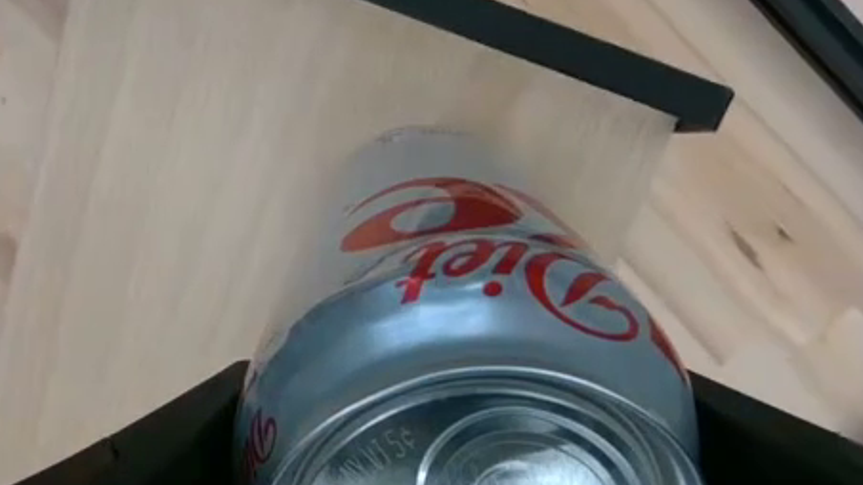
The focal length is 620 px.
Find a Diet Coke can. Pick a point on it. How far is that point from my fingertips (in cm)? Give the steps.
Where the fingertips would meet: pixel (459, 382), depth ≈ 10.9 cm
Diet Coke can: pixel (474, 445), depth ≈ 7.6 cm
Forward = object depth - fingertip depth = 7.6 - 10.9 = -3.3 cm
Right of the fingertips ≈ -0.1 cm
Down from the fingertips ≈ 0.2 cm
Straight-line distance = √(forward² + right² + down²) = √((-3.3)² + (-0.1)² + 0.2²) = 3.3 cm
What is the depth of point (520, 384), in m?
0.074
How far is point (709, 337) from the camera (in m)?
0.342
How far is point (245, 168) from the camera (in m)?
0.205
